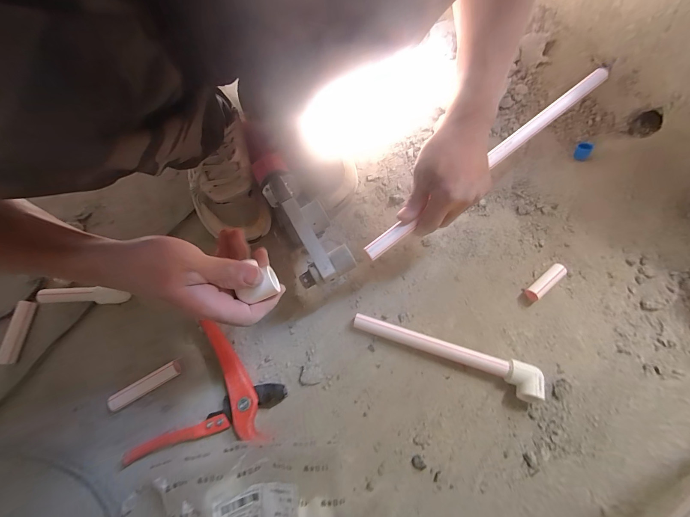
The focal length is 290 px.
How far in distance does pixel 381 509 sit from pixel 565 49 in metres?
0.800

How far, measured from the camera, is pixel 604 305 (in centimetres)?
41.2

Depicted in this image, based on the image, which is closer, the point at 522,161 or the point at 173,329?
the point at 173,329

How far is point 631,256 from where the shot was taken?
43.4 cm

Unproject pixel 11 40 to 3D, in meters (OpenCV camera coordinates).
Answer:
(-0.148, -0.097, 0.129)

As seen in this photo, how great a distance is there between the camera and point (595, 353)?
38.9 cm

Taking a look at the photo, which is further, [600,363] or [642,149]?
[642,149]

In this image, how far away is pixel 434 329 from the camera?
0.412 m

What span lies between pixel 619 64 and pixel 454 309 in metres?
0.507

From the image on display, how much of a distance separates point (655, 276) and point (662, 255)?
3.9cm

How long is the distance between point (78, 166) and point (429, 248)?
410 millimetres

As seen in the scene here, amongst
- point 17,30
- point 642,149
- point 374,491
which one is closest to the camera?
point 17,30

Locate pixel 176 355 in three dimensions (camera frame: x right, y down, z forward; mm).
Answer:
(-240, 138, 415)

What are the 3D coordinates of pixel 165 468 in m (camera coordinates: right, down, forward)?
(-0.204, 0.239, 0.332)

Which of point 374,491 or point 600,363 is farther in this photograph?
point 600,363

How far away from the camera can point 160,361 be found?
41.3cm

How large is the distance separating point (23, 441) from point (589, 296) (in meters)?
0.794

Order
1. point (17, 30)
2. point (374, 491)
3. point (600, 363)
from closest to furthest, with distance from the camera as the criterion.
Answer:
1. point (17, 30)
2. point (374, 491)
3. point (600, 363)

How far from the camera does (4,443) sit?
0.379 metres

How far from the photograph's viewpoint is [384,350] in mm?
404

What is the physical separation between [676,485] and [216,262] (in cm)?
50.9

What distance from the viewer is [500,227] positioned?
466 millimetres

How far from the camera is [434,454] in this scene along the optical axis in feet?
1.171
